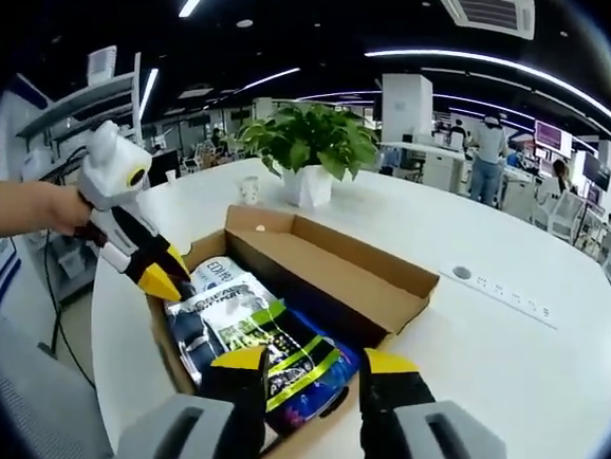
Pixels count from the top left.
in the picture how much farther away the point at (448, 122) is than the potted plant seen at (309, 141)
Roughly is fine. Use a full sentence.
Along the optical axis, the point at (448, 122) is offset behind the potted plant seen at (309, 141) by 423cm.
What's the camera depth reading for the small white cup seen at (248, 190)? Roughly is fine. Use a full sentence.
From where the picture was taken, the small white cup seen at (248, 190) is about 68cm away.
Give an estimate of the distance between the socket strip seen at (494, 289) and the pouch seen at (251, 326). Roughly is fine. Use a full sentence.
The vector from the socket strip seen at (494, 289) to the pouch seen at (251, 326) has a length of 41cm.
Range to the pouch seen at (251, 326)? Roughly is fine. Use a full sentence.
The camera is separated from the pouch seen at (251, 326) by 20cm.
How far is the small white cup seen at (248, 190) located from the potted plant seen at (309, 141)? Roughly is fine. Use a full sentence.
The small white cup seen at (248, 190) and the potted plant seen at (309, 141) are 25cm apart.
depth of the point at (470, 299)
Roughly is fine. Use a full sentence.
The scene depth at the point at (470, 299) is 28cm.
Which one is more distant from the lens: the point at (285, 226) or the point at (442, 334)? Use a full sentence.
Comparing how far the point at (285, 226) and the point at (442, 334) are from the camera, the farther is the point at (285, 226).
